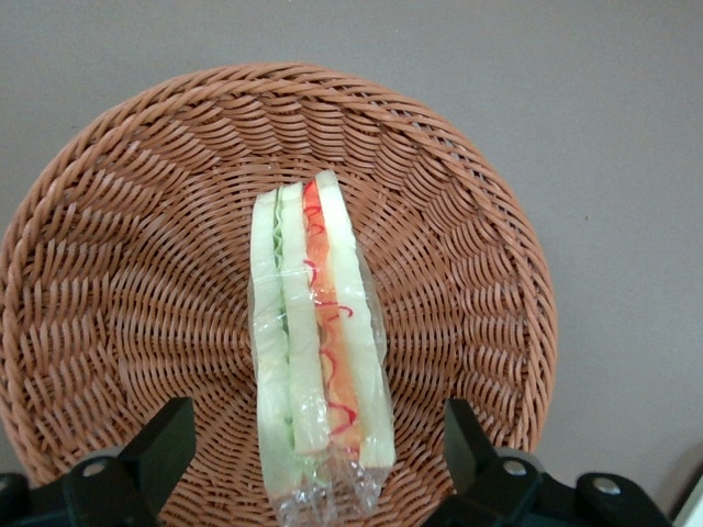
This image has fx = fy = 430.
Q1. Looking at the image, is the reddish-brown woven basket at (461, 265) situated on the gripper's left or right?
A1. Right

Q2. Say the depth of the pale sandwich at (319, 362).
A2. 0.165 metres

Q3. What's the approach distance from the fingertips to the reddish-brown woven basket at (461, 265)?
A3. 0.092 metres

